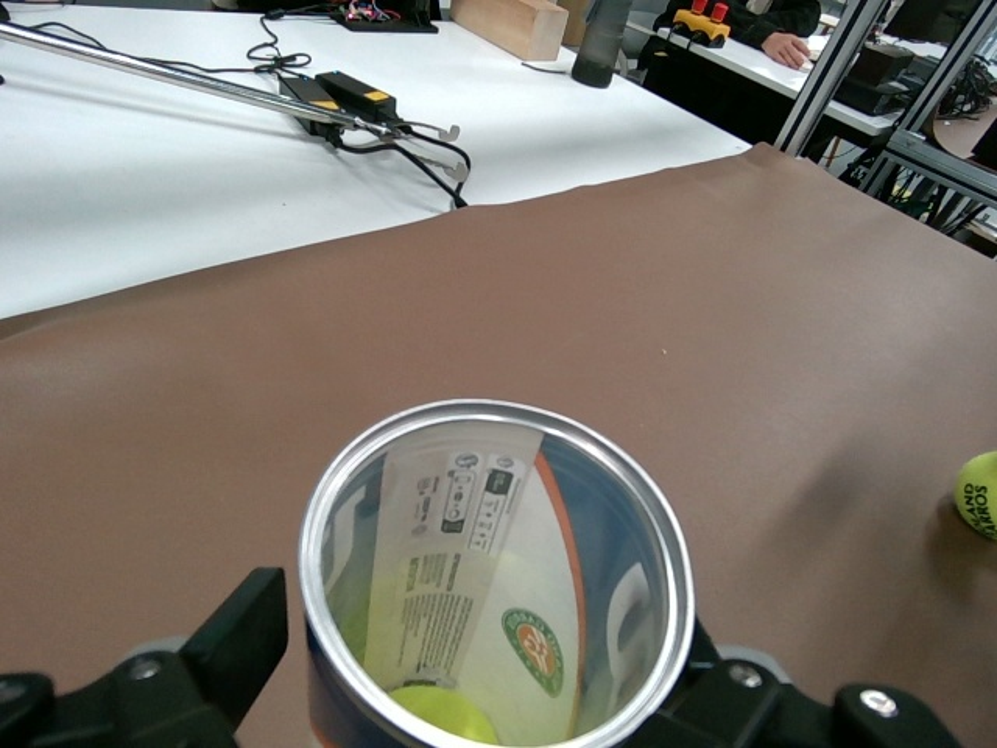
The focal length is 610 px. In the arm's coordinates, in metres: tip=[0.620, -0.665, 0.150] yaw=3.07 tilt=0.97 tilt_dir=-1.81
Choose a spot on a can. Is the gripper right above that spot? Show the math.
Can: pixel (496, 575)
Where the gripper would land: (428, 710)
Gap right in the picture: about 0.011 m
Gap up in the picture: about 0.017 m
Picture right, in the arm's axes = (cos(yaw), sin(yaw)) = (cos(3.07), sin(3.07)) = (-0.997, 0.072)
Picture up, in the arm's axes = (-sin(yaw), cos(yaw)) = (-0.072, -0.997)
Move = gap right * picture right + gap up * picture up = 0.011 * (-0.997, 0.072) + 0.017 * (-0.072, -0.997) = (-0.012, -0.016) m
Goal = tip + move = (0.620, -0.665) + (-0.012, -0.016) = (0.608, -0.681) m
Distance to move = sqrt((-0.012)^2 + (-0.016)^2) = 0.02000 m
Lined up (within 0.02 m)? 0.02000 >= 0.02, so no
